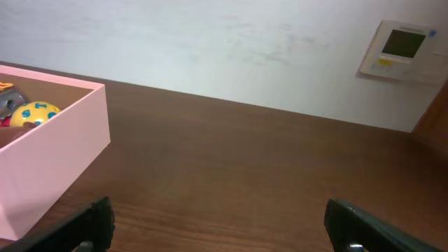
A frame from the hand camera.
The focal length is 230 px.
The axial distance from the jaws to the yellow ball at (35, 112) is 8.4 in.
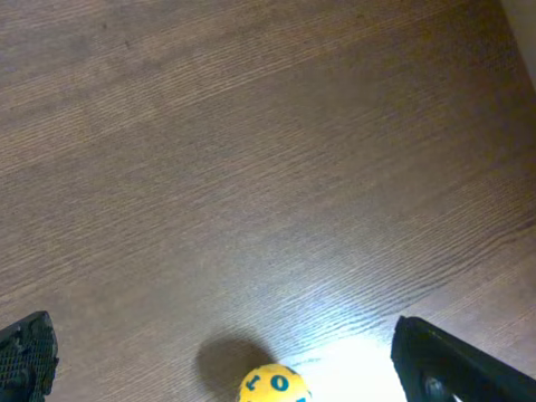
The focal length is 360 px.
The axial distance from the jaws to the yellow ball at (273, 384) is 5.0 in.
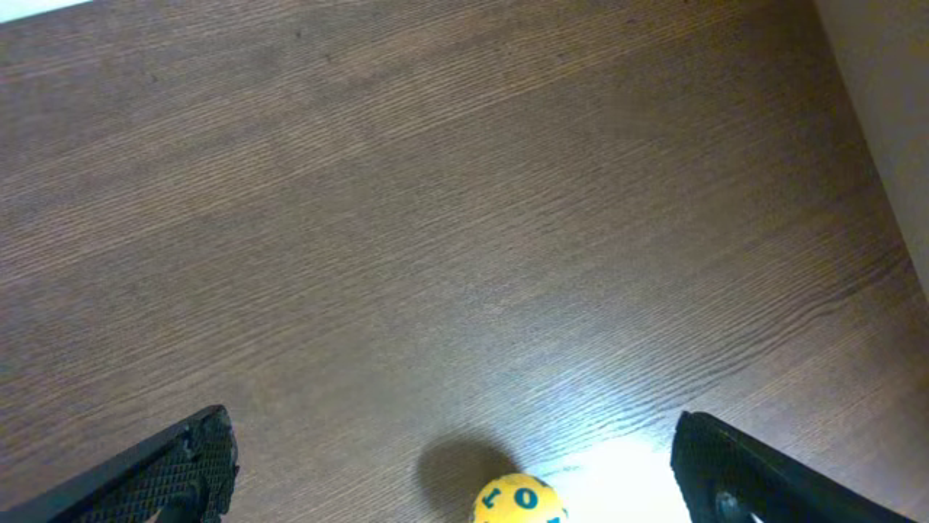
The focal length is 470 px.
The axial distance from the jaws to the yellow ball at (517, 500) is 5.0 in.
